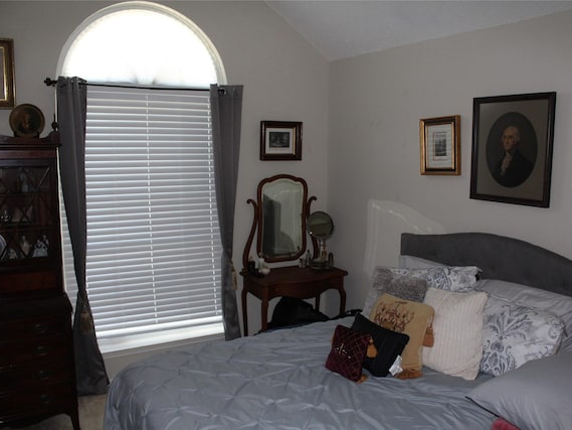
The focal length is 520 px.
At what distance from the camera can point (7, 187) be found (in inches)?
121

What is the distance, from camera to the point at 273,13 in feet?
13.5

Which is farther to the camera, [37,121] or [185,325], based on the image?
[185,325]

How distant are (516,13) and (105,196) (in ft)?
9.39

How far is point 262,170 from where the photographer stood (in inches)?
166

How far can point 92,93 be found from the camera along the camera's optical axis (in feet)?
11.9

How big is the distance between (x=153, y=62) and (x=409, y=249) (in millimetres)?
2296

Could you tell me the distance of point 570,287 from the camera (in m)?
2.52

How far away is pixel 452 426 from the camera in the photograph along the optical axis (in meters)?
2.06

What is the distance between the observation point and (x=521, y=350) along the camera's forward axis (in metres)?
2.33

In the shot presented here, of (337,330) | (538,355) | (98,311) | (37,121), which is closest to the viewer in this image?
(538,355)

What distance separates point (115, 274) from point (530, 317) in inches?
109

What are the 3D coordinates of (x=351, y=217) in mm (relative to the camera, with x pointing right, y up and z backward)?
(535, -16, -4243)

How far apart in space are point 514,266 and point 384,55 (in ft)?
5.91

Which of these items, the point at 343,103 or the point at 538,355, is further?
the point at 343,103

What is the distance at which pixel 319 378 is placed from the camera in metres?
2.50

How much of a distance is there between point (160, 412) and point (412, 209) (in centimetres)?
217

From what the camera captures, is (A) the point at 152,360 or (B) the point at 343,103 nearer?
(A) the point at 152,360

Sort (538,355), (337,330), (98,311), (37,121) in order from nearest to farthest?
(538,355)
(337,330)
(37,121)
(98,311)

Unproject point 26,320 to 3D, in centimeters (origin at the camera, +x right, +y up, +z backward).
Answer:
(-146, -60, -297)

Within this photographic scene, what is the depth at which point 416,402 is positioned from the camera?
2.26 m

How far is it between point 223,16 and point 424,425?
3156 mm

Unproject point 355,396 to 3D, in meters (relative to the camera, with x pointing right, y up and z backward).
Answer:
(0.31, -0.81, -2.32)
